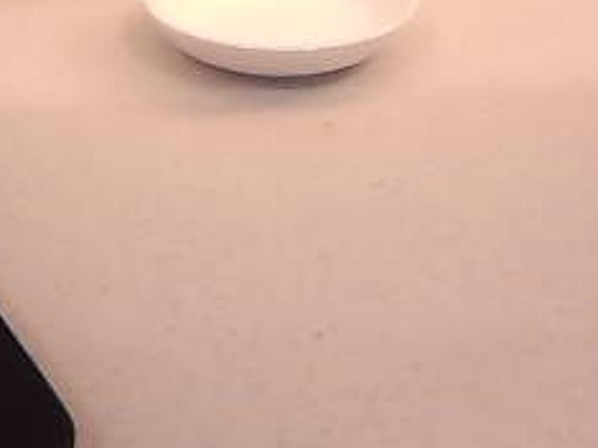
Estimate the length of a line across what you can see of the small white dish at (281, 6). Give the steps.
Real span ≈ 9.9 cm
Edges: (146, 11), (418, 11)
Span in the image = 418 - 146 = 272 px
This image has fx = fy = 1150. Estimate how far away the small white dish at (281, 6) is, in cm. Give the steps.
Depth = focal length * real span / span in the image = 1150 * 9.9 / 272 = 41.9 cm
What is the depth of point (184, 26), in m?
0.432
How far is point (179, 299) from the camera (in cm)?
30.0
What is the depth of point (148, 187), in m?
0.349
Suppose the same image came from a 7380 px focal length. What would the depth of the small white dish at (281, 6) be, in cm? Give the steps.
Depth = focal length * real span / span in the image = 7380 * 9.9 / 272 = 268.6 cm
